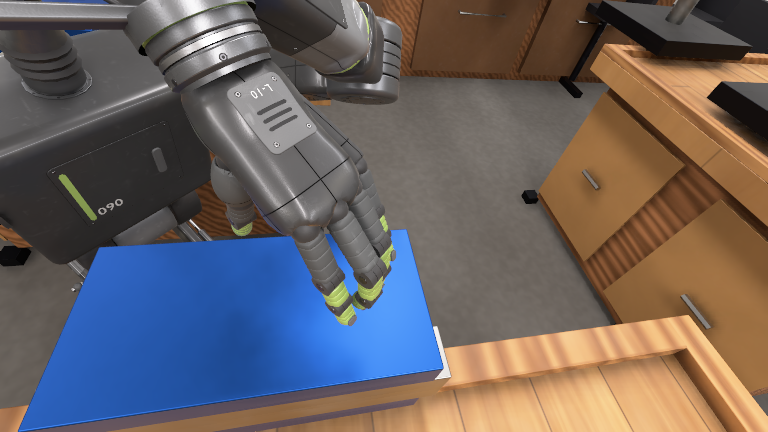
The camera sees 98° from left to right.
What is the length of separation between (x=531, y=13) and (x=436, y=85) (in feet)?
2.856

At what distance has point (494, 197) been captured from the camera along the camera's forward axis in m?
2.020

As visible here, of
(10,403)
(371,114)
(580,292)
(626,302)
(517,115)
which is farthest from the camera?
(517,115)

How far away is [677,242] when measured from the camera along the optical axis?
121.7 cm

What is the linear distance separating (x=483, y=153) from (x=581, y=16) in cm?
152.2

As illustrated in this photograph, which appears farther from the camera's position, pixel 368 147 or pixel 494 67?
pixel 494 67

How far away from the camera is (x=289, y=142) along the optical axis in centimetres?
18.3

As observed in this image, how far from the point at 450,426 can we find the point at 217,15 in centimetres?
50.1

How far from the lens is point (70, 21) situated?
0.468 feet

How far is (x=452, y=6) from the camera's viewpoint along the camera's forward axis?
8.092ft

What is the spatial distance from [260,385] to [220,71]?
0.269m

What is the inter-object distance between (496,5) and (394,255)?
2890 millimetres

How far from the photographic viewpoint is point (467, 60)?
280.7 centimetres

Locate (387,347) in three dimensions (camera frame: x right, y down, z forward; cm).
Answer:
(0.4, 13.5, 34.5)

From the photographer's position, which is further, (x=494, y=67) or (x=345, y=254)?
(x=494, y=67)

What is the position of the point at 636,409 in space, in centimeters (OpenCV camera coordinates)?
(36.8, 28.2, 49.1)

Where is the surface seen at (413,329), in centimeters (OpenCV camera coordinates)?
(3.2, 12.2, 36.1)

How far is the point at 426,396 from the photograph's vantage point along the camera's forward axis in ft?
1.533

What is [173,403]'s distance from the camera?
29.1 centimetres

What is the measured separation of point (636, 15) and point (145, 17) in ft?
6.452

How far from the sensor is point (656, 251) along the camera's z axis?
129.4cm

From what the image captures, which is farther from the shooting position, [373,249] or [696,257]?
[696,257]

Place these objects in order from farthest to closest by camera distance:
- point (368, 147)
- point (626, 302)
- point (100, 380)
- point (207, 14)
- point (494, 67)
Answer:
point (494, 67) → point (368, 147) → point (626, 302) → point (100, 380) → point (207, 14)
